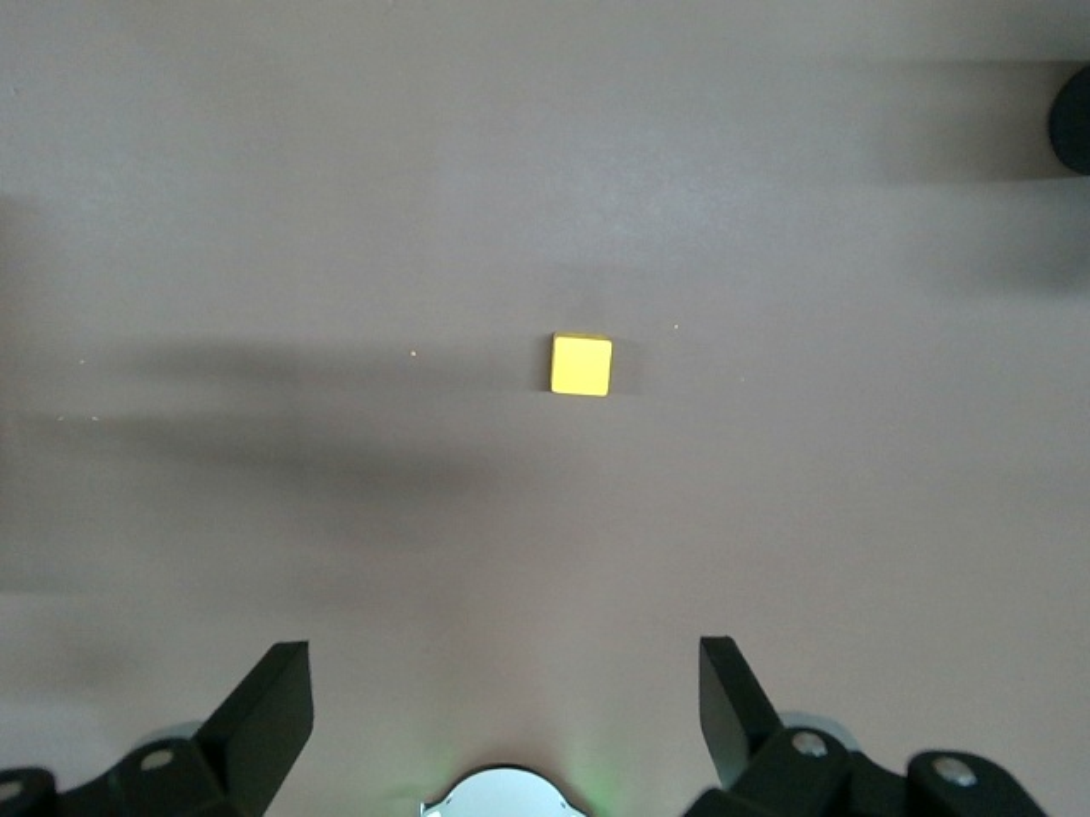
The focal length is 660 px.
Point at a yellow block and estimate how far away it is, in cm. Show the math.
Position in the image: (581, 358)
Edges: (579, 393), (583, 333)
Size in the image = √((583 - 579)² + (393 - 333)²) = 60 px
True size ≈ 5.2 cm
Distance = focal length × true size / size in the image = 660 × 5.2 / 60 = 57.2 cm
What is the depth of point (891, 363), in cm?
62.6
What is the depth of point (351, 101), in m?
0.571
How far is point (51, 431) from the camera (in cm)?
63.2
